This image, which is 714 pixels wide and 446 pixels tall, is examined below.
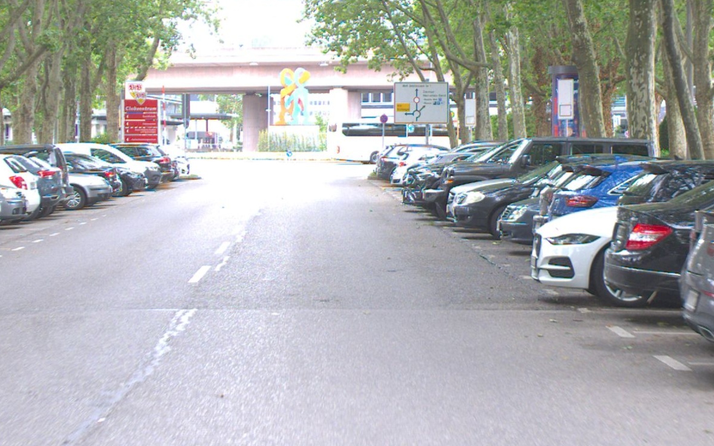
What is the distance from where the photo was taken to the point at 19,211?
38649mm

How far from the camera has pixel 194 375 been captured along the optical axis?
1383 centimetres

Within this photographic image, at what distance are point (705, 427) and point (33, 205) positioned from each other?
30407 millimetres

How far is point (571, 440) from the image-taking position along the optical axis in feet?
36.1

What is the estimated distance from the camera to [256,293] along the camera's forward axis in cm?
2183

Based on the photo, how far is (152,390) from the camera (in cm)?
1299

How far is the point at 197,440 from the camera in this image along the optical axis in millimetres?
10734

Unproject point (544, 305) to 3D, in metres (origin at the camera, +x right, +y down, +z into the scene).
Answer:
(1.82, 0.80, 20.15)

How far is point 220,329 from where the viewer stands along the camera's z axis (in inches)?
688

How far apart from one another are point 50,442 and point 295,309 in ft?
29.6

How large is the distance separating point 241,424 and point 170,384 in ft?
6.72

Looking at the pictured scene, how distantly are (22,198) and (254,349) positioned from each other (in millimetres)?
25284

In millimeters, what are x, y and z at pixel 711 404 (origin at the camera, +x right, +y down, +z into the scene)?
(2138, 1087, 12515)

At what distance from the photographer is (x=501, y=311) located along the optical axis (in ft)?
64.7

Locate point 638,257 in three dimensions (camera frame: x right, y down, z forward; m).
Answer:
(2.44, 0.30, 18.02)

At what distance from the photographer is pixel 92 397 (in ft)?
41.5
